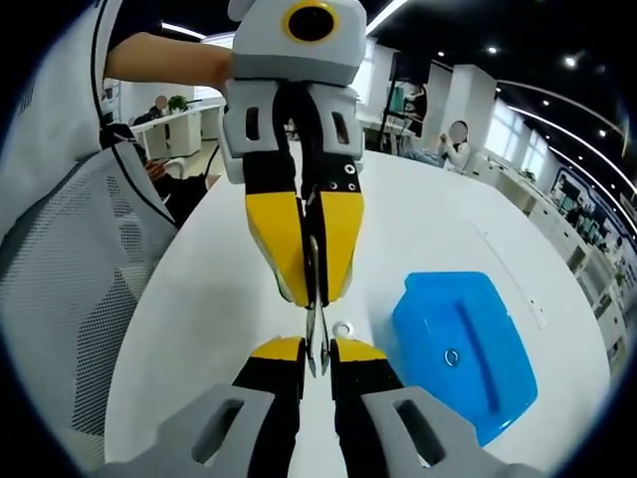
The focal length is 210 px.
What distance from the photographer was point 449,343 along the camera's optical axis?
0.174m

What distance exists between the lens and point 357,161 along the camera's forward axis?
10.0 cm

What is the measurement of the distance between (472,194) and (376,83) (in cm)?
398.9

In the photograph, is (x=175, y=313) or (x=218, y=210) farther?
(x=218, y=210)

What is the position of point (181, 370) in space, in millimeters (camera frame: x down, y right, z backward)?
(106, -116, -123)

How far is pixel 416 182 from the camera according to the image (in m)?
0.530

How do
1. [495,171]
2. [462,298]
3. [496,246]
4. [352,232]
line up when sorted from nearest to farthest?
[352,232]
[462,298]
[496,246]
[495,171]

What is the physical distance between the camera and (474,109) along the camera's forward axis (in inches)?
102.78

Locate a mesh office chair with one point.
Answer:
[80,298]

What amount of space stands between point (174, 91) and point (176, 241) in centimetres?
505.7

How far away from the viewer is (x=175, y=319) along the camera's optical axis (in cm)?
15.8

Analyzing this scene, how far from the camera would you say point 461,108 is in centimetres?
272.5

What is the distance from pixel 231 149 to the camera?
81 millimetres

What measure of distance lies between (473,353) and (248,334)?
0.770ft

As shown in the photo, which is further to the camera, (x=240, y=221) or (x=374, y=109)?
(x=374, y=109)

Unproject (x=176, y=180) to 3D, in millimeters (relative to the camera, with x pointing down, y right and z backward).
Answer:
(-280, -638, -747)

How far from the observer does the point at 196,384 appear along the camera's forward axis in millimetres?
119
